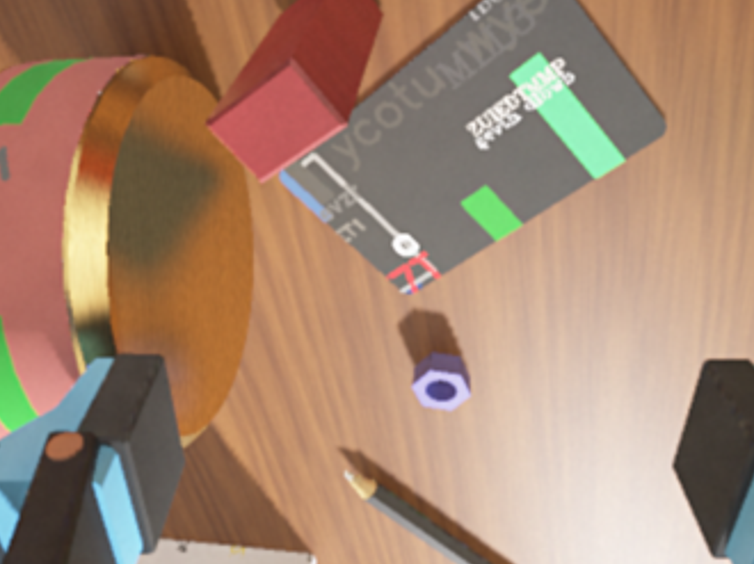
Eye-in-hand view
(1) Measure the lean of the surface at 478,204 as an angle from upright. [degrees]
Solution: 90°.
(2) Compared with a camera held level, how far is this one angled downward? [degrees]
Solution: 51°.
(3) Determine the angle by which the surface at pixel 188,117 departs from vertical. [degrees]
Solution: 0°.
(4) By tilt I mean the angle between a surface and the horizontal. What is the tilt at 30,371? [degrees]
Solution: 10°.
